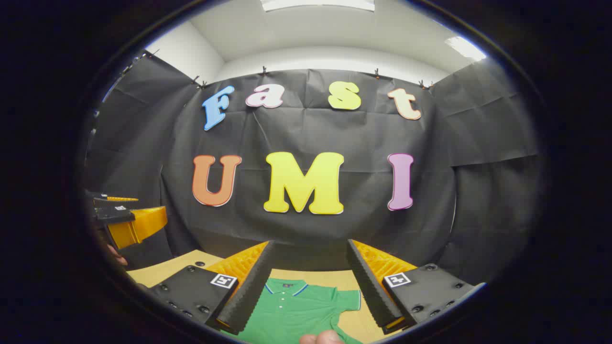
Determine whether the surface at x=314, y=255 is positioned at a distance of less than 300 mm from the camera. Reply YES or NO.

NO

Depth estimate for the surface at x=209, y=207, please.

It's about 634 mm away.

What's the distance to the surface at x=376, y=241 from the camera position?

Roughly 615 mm.

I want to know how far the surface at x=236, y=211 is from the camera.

643 mm.

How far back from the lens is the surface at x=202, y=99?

The surface at x=202, y=99 sits about 701 mm away.

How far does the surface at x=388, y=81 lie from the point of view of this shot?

I'd say 792 mm.

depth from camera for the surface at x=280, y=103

It's 762 mm away.

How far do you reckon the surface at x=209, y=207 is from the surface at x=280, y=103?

approx 728 mm

